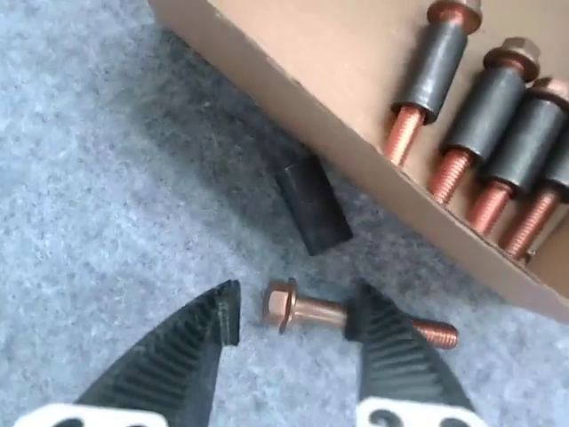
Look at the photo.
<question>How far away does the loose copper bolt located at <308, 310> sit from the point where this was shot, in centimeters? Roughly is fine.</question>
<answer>15</answer>
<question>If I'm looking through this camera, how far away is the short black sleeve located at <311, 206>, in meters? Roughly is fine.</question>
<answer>0.15</answer>
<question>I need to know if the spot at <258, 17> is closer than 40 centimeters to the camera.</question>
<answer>Yes</answer>
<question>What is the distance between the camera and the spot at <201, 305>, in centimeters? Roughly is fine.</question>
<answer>11</answer>
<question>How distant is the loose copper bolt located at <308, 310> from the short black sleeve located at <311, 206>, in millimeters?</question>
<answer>39</answer>
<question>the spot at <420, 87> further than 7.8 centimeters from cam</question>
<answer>Yes</answer>
